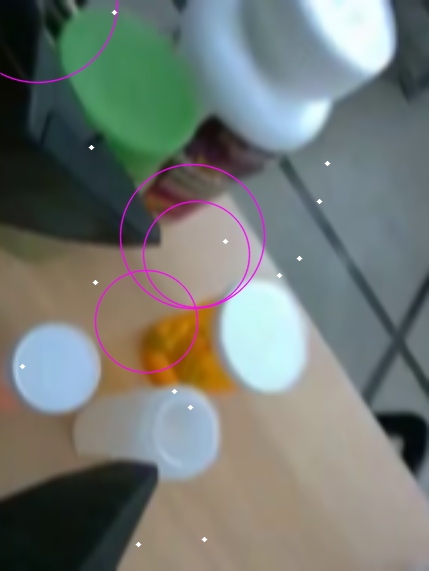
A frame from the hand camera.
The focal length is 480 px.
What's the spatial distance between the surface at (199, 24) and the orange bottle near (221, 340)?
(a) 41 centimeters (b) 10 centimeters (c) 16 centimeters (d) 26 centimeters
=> (b)
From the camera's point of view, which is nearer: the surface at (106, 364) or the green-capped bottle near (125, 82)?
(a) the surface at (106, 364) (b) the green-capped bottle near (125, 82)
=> (b)
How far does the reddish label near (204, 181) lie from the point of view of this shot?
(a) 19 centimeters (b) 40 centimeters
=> (a)
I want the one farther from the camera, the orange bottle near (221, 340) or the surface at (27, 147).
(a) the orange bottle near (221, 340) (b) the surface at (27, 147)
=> (a)
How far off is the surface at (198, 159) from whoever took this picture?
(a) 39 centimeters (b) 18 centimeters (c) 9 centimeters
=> (b)
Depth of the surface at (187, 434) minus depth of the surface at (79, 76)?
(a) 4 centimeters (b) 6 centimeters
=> (a)
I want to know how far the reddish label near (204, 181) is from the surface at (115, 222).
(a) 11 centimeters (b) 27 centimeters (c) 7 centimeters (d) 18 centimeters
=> (a)
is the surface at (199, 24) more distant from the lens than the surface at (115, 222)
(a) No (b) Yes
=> (b)
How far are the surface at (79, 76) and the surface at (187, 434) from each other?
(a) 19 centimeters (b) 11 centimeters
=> (b)
